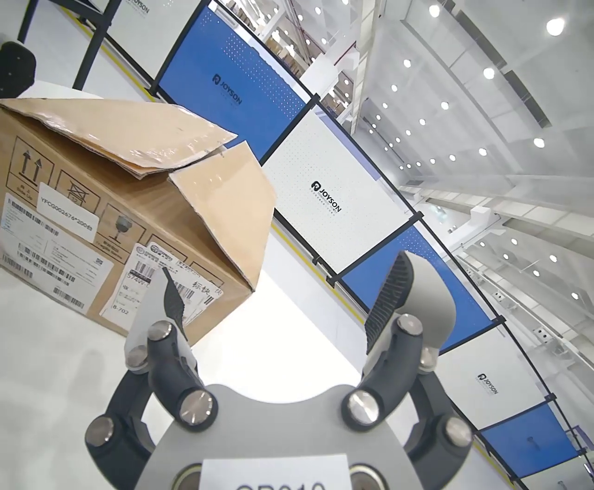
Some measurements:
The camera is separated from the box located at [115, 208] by 17.0 centimeters.
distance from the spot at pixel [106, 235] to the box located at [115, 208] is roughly 2.9 centimeters
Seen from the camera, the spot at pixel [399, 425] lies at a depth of 157.6 centimeters.
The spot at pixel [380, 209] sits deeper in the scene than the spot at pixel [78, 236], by 207.4 centimeters.
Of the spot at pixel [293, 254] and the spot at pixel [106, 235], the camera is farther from the spot at pixel [293, 254].
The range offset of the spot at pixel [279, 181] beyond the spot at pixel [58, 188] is 229.6 centimeters.
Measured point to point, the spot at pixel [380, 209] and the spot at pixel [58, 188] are 237.1 centimeters apart.
